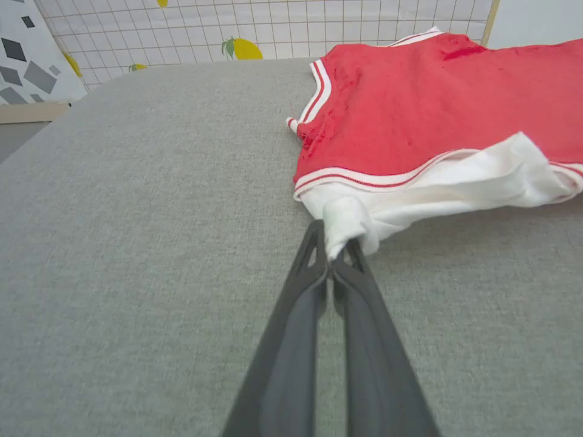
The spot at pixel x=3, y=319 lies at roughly 17.0cm from the camera.
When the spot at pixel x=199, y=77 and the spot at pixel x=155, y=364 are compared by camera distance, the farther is the spot at pixel x=199, y=77.
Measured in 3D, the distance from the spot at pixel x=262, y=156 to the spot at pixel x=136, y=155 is 11.3cm.
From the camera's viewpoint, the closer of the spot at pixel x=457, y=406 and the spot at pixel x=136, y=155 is the spot at pixel x=457, y=406.
